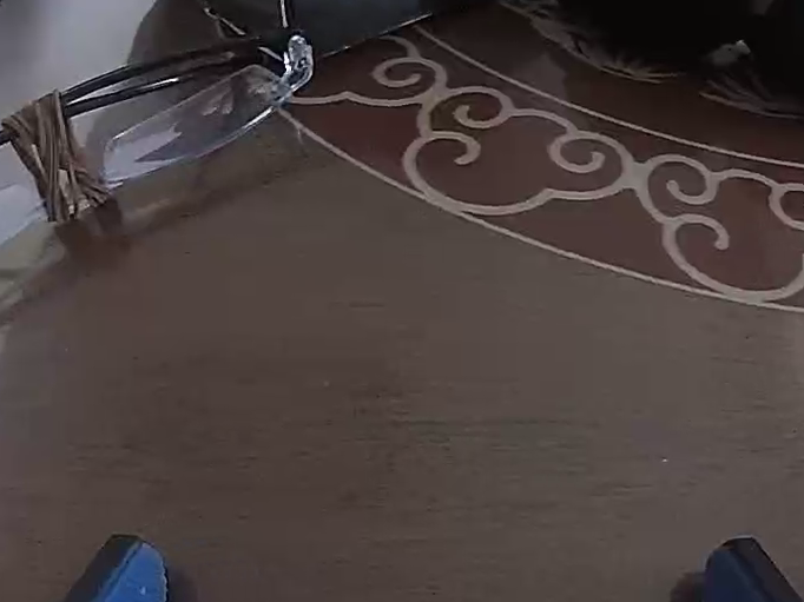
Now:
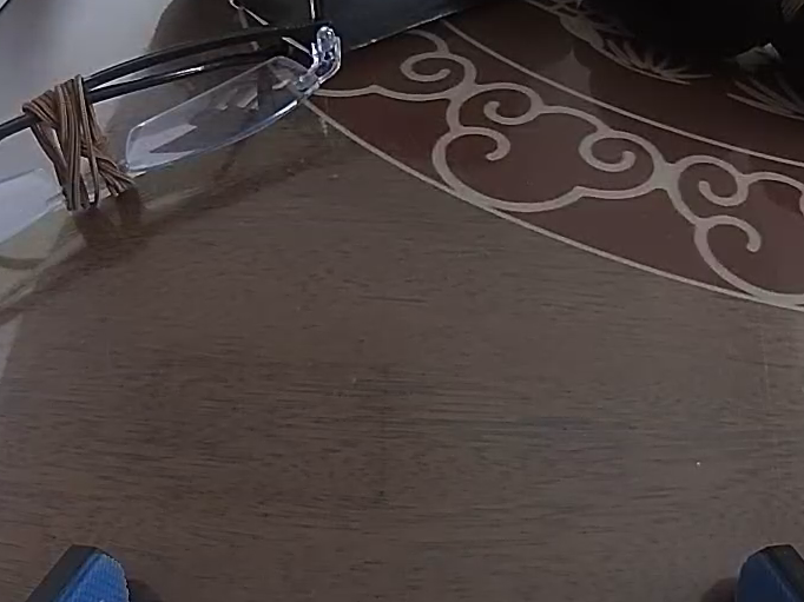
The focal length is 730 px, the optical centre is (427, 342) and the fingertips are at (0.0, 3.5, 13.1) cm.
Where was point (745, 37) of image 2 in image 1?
[715, 35]
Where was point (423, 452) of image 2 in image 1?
[392, 453]
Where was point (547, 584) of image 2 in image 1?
[510, 580]
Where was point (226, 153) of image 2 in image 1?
[202, 163]
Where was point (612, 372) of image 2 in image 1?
[576, 371]
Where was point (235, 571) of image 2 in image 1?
[211, 572]
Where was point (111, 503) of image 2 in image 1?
[92, 507]
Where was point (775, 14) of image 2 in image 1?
[744, 12]
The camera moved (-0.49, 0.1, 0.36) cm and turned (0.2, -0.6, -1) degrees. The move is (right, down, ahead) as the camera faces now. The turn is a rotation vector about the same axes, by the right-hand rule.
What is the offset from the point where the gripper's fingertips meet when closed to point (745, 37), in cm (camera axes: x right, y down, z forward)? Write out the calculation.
Same point in image 1: (715, 35)
Lens distortion: too large to triangulate
Estimated depth ≈ 18.4 cm
Right of the camera ≈ 9.2 cm
Down from the camera ≈ -8.9 cm
From the fingertips = (right, down, depth) - fingertips = (9.2, -8.9, 18.4) - (0.0, 3.5, 13.1) = (9.2, -12.4, 5.3) cm
Is that point where the fingertips would close? no
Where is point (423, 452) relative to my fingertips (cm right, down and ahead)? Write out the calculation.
Same point in image 1: (392, 453)
Lens distortion: small
Corrected for the turn = (392, 453) rotated by (-0.2, 0.6, 1) degrees = (398, 455)
Shift in x = 398 - 423 = -25 px
Pixels from centre = 398 - 427 = -29 px
Depth = (focal length · move right - pixels from centre · move ahead) / shift = (730 · (-0.49) - (-29) · 0.36) / (-25) = (-357.7 - (-10.44)) / (-25) = -347.26 / (-25) = 13.9 cm
Right of the camera = (x - centre x) · depth / focal length = (423 - 427) · 13.9 / 730 = -0.1 cm
Down from the camera = (y - centre y) · depth / focal length = (452 - 342) · 13.9 / 730 = 2.1 cm
From the fingertips = (right, down, depth) - fingertips = (-0.1, 2.1, 13.9) - (0.0, 3.5, 13.1) = (-0.1, -1.4, 0.8) cm
Is that point where the fingertips would close? maybe
